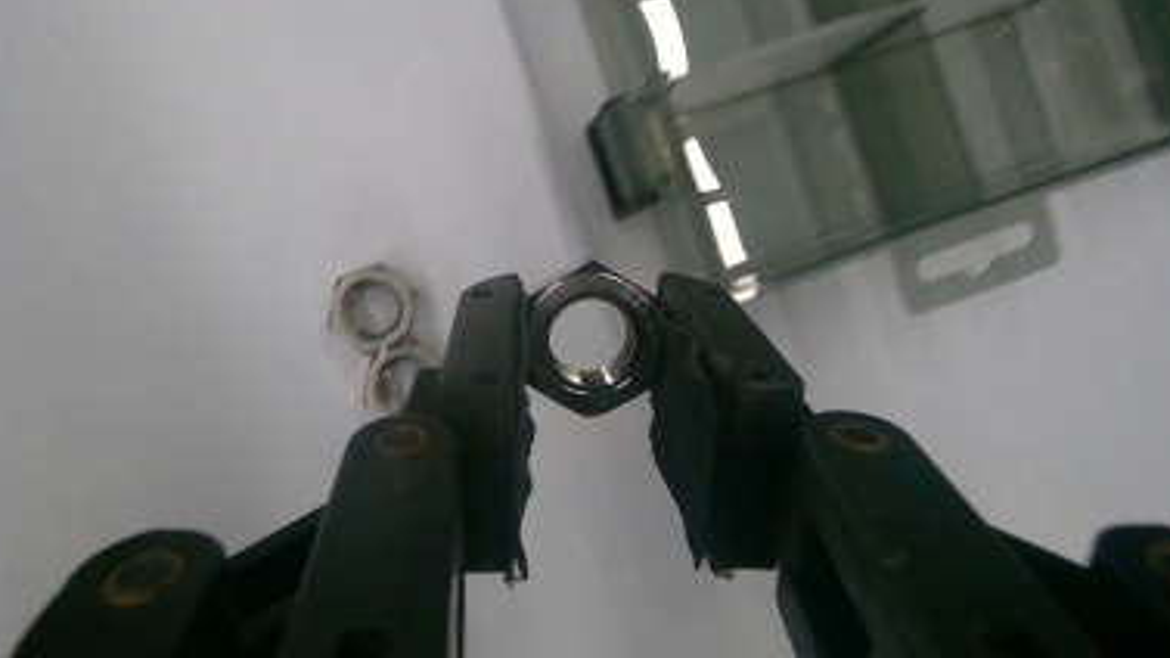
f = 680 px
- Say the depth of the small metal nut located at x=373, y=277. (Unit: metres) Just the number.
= 0.170
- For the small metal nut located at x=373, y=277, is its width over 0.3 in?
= Yes
